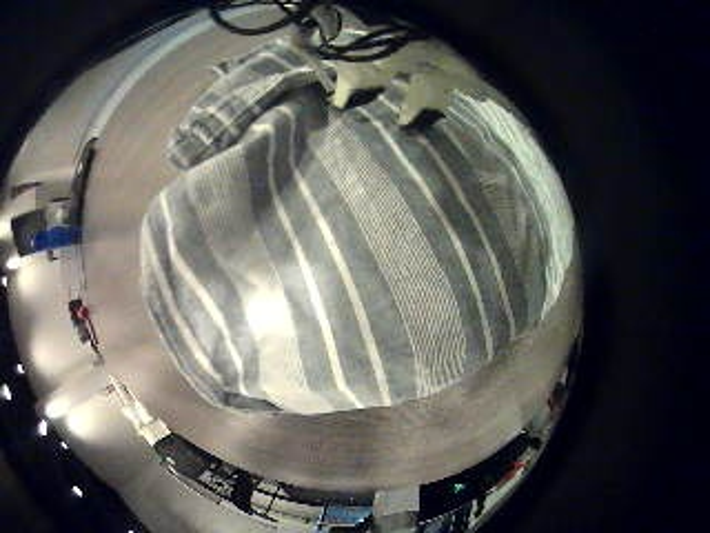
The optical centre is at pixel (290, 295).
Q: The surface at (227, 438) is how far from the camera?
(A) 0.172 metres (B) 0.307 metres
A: A
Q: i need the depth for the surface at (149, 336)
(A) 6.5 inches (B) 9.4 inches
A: A
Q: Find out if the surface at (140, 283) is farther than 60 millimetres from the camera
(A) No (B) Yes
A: B
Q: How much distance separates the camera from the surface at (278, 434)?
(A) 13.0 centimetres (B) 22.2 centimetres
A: A
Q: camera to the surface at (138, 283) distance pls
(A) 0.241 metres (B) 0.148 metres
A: B
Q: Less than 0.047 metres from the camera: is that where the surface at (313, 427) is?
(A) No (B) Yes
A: A
